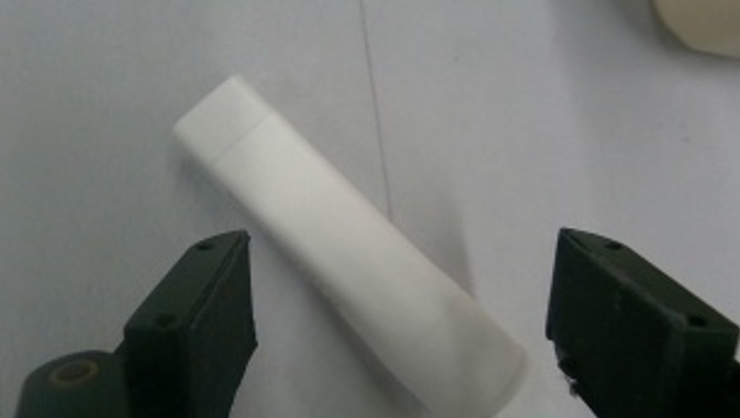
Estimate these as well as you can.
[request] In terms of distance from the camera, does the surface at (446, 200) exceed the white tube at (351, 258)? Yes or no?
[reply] yes
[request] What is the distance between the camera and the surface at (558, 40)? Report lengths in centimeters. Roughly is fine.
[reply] 15 cm
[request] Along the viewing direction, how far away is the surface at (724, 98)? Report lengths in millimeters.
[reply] 155 mm
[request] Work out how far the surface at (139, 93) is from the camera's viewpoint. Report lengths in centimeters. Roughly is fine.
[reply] 13 cm
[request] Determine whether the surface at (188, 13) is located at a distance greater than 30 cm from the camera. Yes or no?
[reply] no
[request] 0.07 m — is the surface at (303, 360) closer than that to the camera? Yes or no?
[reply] no
